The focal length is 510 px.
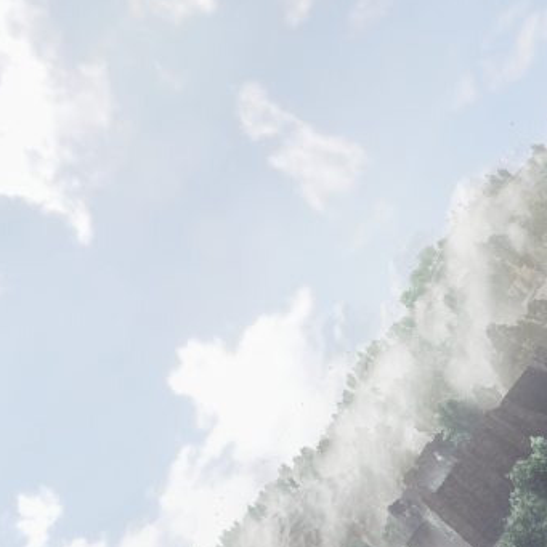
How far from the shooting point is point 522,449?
5299 centimetres

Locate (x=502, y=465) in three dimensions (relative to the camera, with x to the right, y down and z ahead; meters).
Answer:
(19.88, 16.39, 53.17)

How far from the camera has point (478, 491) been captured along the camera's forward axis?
5282cm

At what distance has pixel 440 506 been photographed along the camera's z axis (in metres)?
52.7

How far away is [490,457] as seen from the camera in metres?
53.6

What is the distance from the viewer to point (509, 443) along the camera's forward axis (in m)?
53.7

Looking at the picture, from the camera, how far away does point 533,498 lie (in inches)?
1769

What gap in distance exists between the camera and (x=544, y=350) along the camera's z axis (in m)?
60.3

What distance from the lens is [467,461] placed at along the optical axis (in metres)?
53.5

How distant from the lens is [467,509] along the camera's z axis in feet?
172

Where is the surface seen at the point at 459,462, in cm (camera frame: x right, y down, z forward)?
(1643, 1657, 5393)

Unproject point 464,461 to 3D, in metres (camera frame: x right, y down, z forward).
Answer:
(16.74, 16.29, 53.55)
